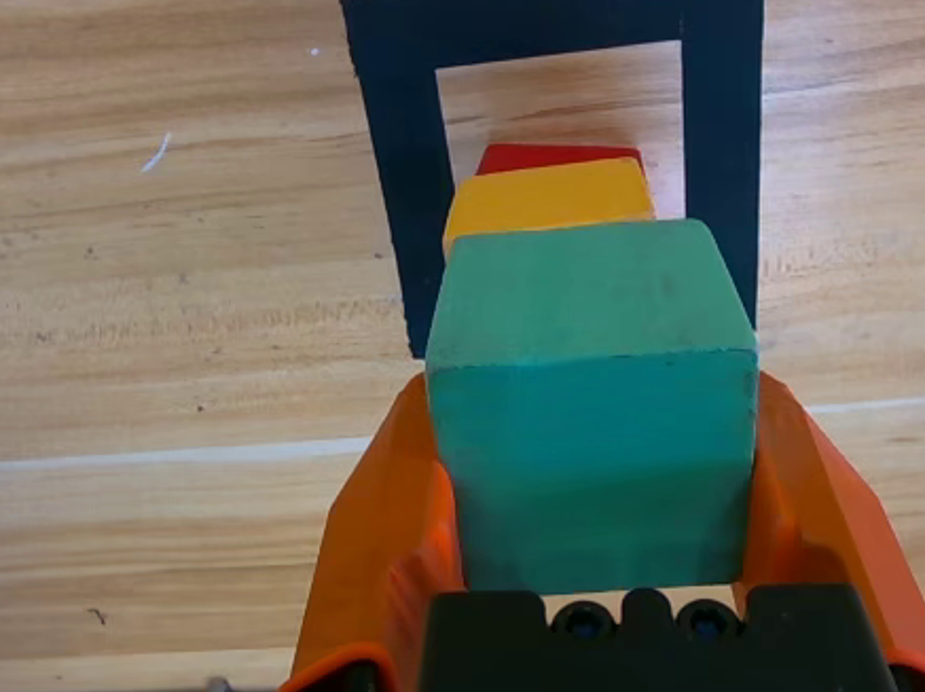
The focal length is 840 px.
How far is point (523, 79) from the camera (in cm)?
21.2
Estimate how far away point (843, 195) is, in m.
0.224
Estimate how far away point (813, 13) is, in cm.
20.2
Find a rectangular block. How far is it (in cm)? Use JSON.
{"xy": [593, 350], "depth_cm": 10.5}
